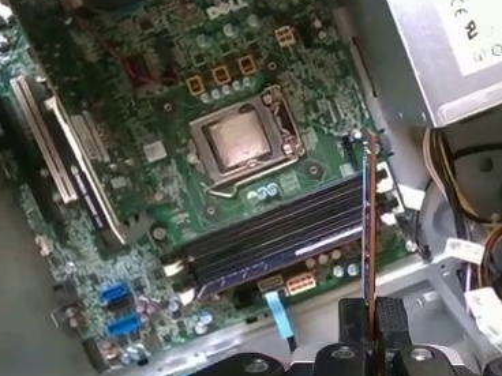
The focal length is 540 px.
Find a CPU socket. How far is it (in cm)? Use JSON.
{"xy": [250, 138], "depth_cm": 35.9}
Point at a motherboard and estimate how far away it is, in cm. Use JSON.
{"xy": [173, 132], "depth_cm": 36.2}
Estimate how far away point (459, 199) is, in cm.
37.3
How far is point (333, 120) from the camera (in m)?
0.36
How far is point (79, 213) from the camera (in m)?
0.36
